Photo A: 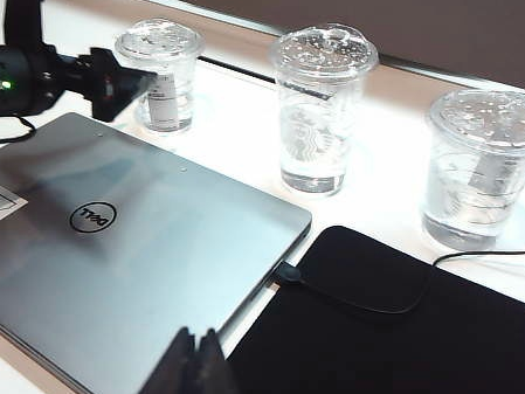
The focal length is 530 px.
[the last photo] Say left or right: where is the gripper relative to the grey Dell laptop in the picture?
right
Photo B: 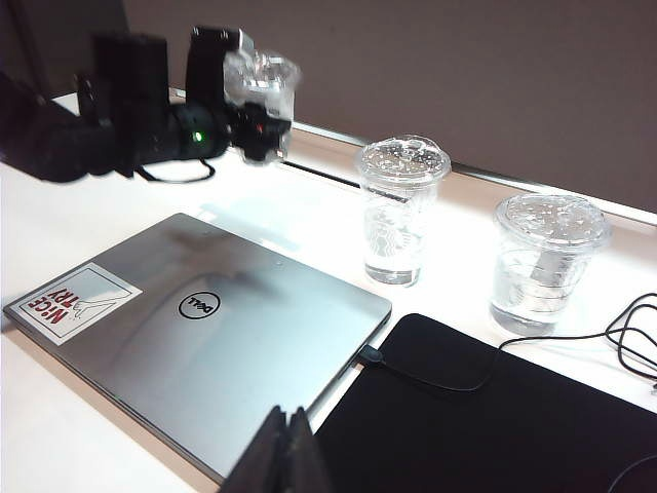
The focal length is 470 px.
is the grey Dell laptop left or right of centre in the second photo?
left
